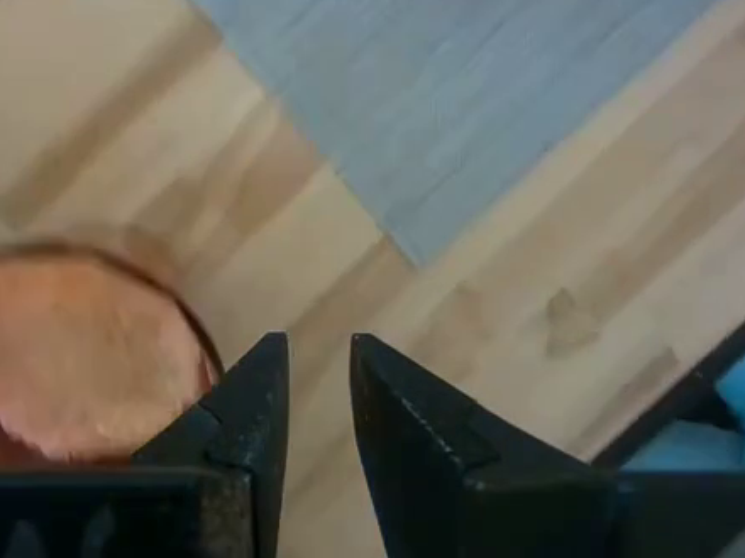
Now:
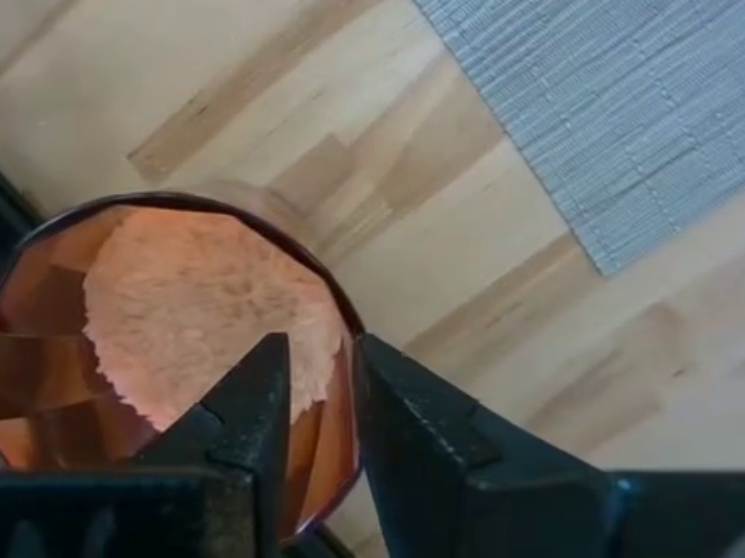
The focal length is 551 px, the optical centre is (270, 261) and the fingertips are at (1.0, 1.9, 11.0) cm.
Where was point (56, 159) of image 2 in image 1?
out of view
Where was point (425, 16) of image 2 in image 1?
[247, 68]
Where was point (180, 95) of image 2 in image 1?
[33, 149]
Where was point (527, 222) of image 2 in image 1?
[350, 233]
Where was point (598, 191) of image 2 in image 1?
[403, 202]
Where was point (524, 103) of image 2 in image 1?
[337, 134]
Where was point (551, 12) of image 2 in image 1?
[352, 55]
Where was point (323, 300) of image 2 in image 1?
[179, 322]
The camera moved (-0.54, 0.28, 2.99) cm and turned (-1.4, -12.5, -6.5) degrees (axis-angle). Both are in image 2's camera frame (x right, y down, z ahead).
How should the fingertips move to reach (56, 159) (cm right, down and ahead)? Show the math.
In image 1: out of view, so can't triangulate
Depth ≈ 21.4 cm
Right of the camera = (x - centre x) · depth / focal length = (56 - 270) · 21.4 / 551 = -8.3 cm
Down from the camera = (y - centre y) · depth / focal length = (159 - 261) · 21.4 / 551 = -4.0 cm
Offset = (right, down, depth) - fingertips = (-8.3, -4.0, 21.4) - (1.0, 1.9, 11.0) = (-9.3, -5.9, 10.4) cm
Between the fingers? no
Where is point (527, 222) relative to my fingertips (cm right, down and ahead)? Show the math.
In image 1: (350, 233)
Lens distortion: small
With the camera's turn undone = (350, 233) rotated by (1.4, 12.5, 6.5) degrees = (483, 234)
Shift in x = 483 - 527 = -44 px
Pixels from centre = 483 - 270 = 213 px
Depth = (focal length · move right - pixels from centre · move ahead) / shift = (551 · (-0.54) - 213 · 2.99) / (-44) = (-297.54 - 636.87) / (-44) = -934.41 / (-44) = 21.2 cm
Right of the camera = (x - centre x) · depth / focal length = (527 - 270) · 21.2 / 551 = 9.9 cm
Down from the camera = (y - centre y) · depth / focal length = (222 - 261) · 21.2 / 551 = -1.5 cm
Offset = (right, down, depth) - fingertips = (9.9, -1.5, 21.2) - (1.0, 1.9, 11.0) = (8.9, -3.4, 10.2) cm
Between the fingers? no
